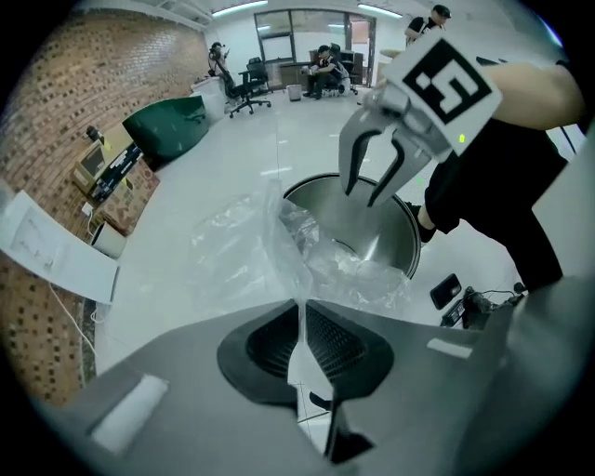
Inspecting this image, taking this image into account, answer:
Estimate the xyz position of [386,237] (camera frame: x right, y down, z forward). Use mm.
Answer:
(172, 7, 256)

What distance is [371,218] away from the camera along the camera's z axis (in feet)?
0.894

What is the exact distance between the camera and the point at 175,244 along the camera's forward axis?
0.582m

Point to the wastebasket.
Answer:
(376, 236)

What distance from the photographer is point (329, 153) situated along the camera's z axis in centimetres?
84.0

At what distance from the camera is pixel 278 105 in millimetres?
1743

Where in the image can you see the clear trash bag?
[243,243]

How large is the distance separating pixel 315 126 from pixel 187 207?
48.81 inches

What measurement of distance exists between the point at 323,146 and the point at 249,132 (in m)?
0.836

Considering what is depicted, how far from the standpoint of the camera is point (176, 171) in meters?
0.990

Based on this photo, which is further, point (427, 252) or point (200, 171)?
point (200, 171)

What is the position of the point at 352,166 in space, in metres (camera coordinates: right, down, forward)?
(0.068, -0.087, 0.165)

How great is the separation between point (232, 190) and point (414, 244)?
2.707 feet

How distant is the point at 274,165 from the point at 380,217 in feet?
2.470

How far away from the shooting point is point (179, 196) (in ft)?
2.542

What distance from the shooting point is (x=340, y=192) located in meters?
0.281

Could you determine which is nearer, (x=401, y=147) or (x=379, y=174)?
(x=401, y=147)

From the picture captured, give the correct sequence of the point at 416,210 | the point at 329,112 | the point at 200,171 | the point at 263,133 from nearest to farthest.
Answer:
the point at 416,210
the point at 200,171
the point at 263,133
the point at 329,112

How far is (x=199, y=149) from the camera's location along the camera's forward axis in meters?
1.161
